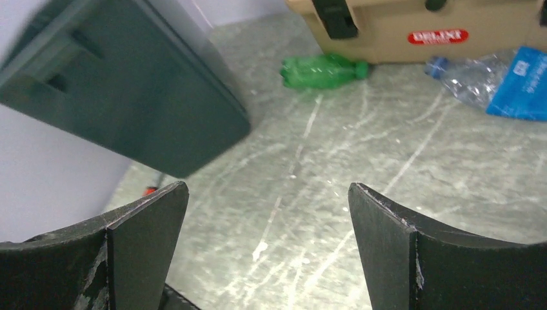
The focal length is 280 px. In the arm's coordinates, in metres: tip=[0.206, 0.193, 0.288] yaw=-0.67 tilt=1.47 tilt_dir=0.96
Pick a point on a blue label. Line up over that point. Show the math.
Blue label: pixel (519, 100)
Spot straight below the gripper: (384, 275)
Error right in the picture ~ 0.205 m
Error up in the picture ~ 0.181 m
Picture right, in the arm's axes = (cos(yaw), sin(yaw)) = (cos(-0.67), sin(-0.67)) = (0.784, -0.621)
Picture up, in the arm's axes = (-sin(yaw), cos(yaw)) = (0.621, 0.784)
Move = error right * picture right + error up * picture up = 0.205 * (0.784, -0.621) + 0.181 * (0.621, 0.784) = (0.273, 0.015) m
Target = tip + move = (0.206, 0.193) + (0.273, 0.015) = (0.479, 0.208) m
Distance to move = sqrt(0.273**2 + 0.015**2) = 0.273 m
Lined up to begin with (within 0.02 m)? 0.273 >= 0.02, so no
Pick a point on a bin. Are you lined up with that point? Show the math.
Bin: pixel (377, 31)
Spot straight below the gripper: (384, 275)
Error right in the picture ~ 0.075 m (as if seen from straight overhead; perspective puts the point's pixel left of the landing spot)
Error up in the picture ~ 0.332 m
Picture right, in the arm's axes = (cos(yaw), sin(yaw)) = (cos(-0.67), sin(-0.67)) = (0.784, -0.621)
Picture up, in the arm's axes = (-sin(yaw), cos(yaw)) = (0.621, 0.784)
Move = error right * picture right + error up * picture up = 0.075 * (0.784, -0.621) + 0.332 * (0.621, 0.784) = (0.265, 0.214) m
Target = tip + move = (0.206, 0.193) + (0.265, 0.214) = (0.471, 0.407) m
Distance to move = sqrt(0.265**2 + 0.214**2) = 0.341 m
Lined up (within 0.02 m)? 0.341 >= 0.02, so no
